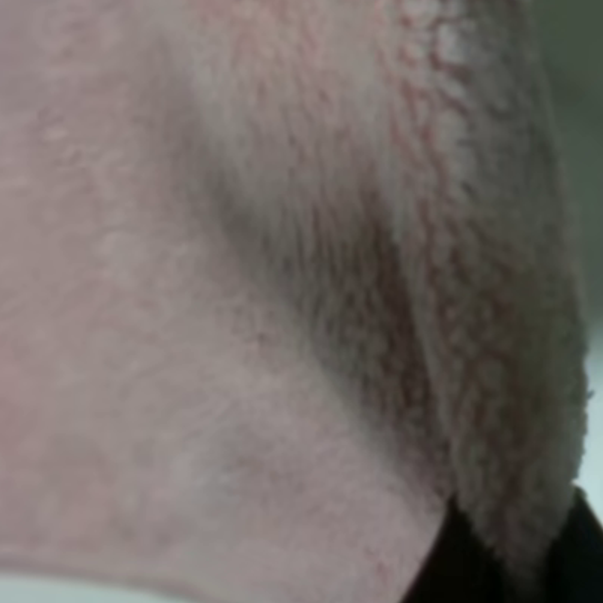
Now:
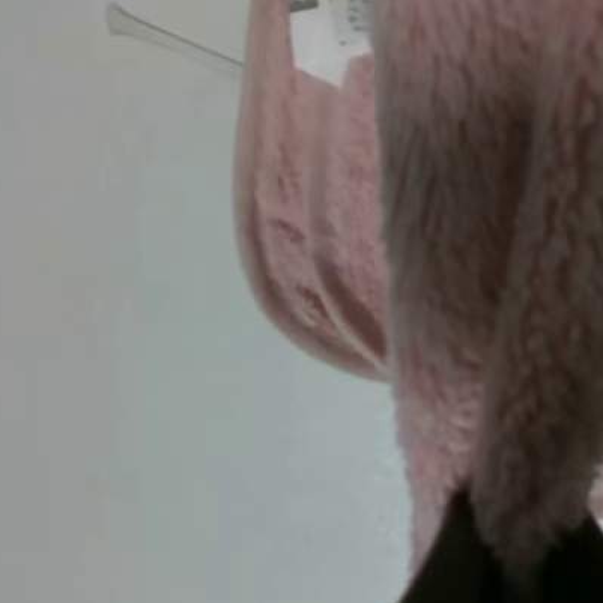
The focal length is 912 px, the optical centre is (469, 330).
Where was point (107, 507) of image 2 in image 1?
out of view
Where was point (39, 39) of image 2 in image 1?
out of view
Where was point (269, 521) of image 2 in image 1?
out of view
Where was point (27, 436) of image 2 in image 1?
out of view
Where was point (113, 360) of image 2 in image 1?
out of view
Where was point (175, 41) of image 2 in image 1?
out of view
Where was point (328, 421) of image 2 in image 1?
out of view
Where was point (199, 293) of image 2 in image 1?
out of view
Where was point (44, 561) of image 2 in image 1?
out of view
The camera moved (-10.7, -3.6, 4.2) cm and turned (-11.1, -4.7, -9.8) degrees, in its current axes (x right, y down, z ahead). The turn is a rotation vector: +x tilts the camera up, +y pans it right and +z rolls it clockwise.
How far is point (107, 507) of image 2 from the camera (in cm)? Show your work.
Match in image 1: out of view, so can't triangulate
Depth by eye ≈ 25.5 cm
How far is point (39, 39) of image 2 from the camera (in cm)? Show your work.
Match in image 1: out of view, so can't triangulate
Depth by eye ≈ 19.9 cm
